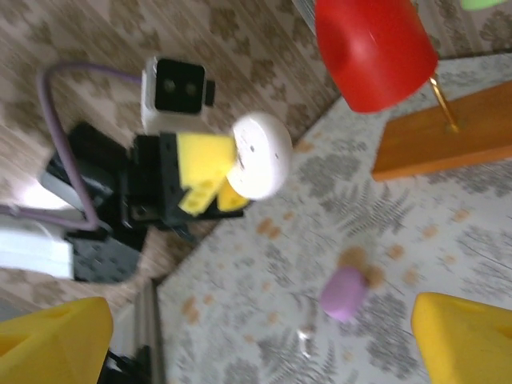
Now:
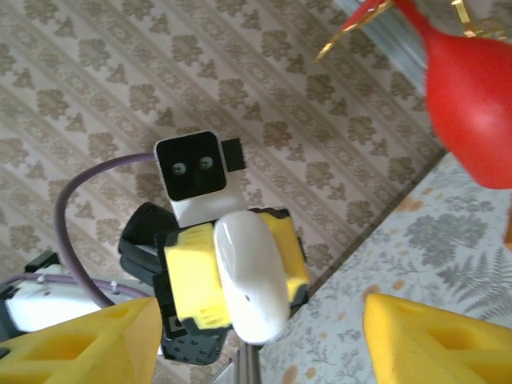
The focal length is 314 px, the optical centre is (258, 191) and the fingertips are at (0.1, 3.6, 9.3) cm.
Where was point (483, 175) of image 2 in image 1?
[356, 100]
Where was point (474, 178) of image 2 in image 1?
[349, 103]
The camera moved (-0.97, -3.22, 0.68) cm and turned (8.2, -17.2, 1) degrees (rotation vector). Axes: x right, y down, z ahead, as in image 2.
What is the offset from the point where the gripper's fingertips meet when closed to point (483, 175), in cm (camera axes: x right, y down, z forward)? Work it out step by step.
Match in image 1: (356, 100)
Lens distortion: small
Corrected for the turn = (356, 100) rotated by (-8.2, 17.2, -1) degrees = (467, 135)
Disparity in y = 135 − 175 = -40 px
Pixels from centre = 135 − 191 = -56 px
Depth = (focal length × move down − pixels from centre × move ahead) / disparity = (314 × (-3.22) − (-56) × 0.68) / (-40) = (-1011.08 − (-38.08)) / (-40) = -973 / (-40) = 24.3 cm
Right of the camera ≈ 17.7 cm
Down from the camera ≈ -1.3 cm
Offset = (right, down, depth) − fingertips = (17.7, -1.3, 24.3) − (0.1, 3.6, 9.3) = (17.6, -4.9, 15.0) cm
Would the fingertips close on that exact spot? no
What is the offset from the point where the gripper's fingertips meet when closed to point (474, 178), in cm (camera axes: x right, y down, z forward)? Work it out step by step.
Match in image 1: (349, 103)
Lens distortion: small
Corrected for the turn = (349, 103) rotated by (-8.2, 17.2, -1) degrees = (458, 138)
Disparity in y = 138 − 178 = -40 px
Pixels from centre = 138 − 191 = -53 px
Depth = (focal length × move down − pixels from centre × move ahead) / disparity = (314 × (-3.22) − (-53) × 0.68) / (-40) = (-1011.08 − (-36.04)) / (-40) = -975.04 / (-40) = 24.4 cm
Right of the camera ≈ 17.0 cm
Down from the camera ≈ -1.1 cm
Offset = (right, down, depth) − fingertips = (17.0, -1.1, 24.4) − (0.1, 3.6, 9.3) = (16.9, -4.7, 15.1) cm
Would the fingertips close on that exact spot? no
